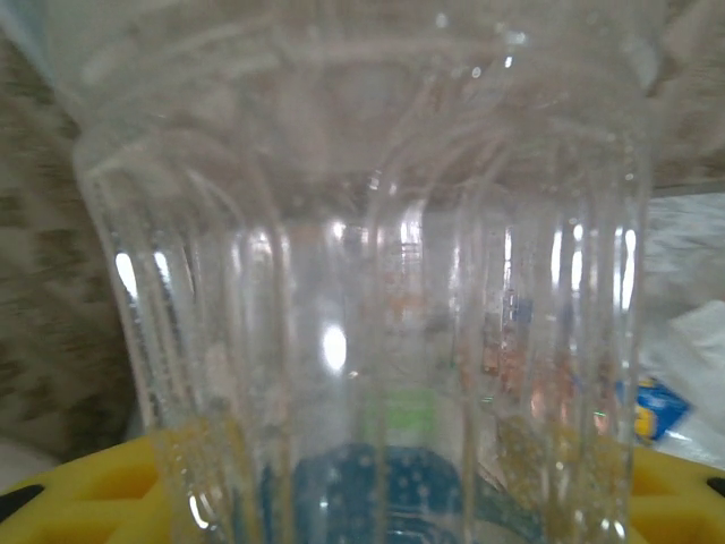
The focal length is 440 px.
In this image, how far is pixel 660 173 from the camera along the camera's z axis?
600 millimetres

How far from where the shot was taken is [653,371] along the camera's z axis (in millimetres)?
453

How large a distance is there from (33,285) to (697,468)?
557 millimetres

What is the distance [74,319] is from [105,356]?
0.226ft

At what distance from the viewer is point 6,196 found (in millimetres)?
432

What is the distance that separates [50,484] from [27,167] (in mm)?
517

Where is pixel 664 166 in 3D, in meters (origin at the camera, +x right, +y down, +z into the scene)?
(0.402, -0.144, 0.589)

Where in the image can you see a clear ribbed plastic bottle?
(374, 283)

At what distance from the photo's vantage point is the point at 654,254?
53.5 cm

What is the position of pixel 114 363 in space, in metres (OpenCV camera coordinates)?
(-0.323, 0.116, 0.562)

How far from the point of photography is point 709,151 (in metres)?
0.568

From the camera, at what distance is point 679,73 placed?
1.604 ft

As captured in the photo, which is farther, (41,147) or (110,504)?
(41,147)

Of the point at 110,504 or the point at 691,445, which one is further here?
the point at 691,445

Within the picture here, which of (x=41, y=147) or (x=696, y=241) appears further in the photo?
(x=696, y=241)

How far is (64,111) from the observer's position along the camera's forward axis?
0.505 m

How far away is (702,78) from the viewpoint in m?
0.492

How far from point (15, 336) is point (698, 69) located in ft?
2.538
